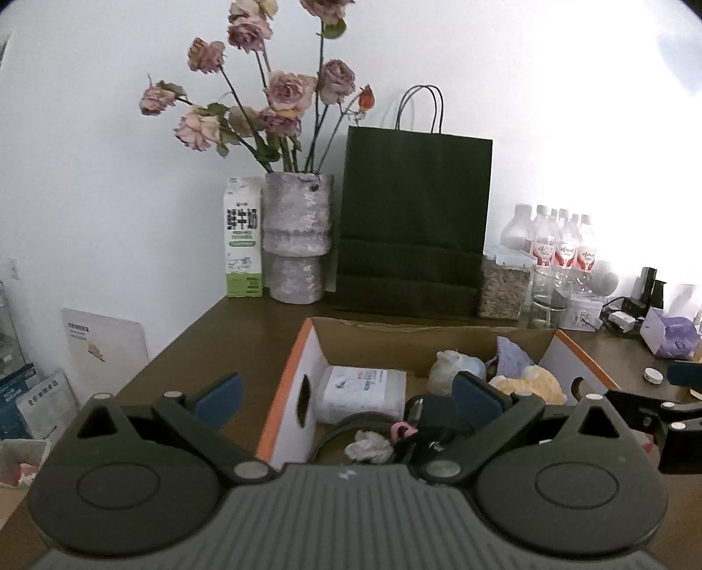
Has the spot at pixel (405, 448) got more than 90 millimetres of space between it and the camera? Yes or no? yes
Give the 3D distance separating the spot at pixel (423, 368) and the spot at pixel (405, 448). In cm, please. Around 18.0 centimetres, point to point.
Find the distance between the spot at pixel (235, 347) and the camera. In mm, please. 450 millimetres from the camera.
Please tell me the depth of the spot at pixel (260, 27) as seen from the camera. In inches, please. It's about 13.0 inches away.
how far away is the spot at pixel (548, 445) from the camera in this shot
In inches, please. The spot at pixel (548, 445) sits about 2.3 inches away.
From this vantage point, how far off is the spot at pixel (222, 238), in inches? Close to 27.5 inches.
